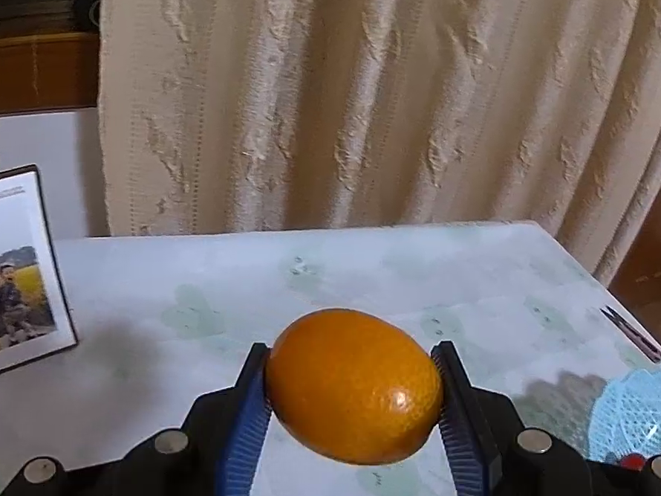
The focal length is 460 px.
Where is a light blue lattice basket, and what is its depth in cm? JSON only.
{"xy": [644, 413], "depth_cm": 33.2}
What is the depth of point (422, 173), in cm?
72.2
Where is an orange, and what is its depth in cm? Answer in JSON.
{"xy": [350, 385], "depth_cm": 9.3}
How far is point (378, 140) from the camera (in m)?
0.745
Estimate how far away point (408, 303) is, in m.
0.440
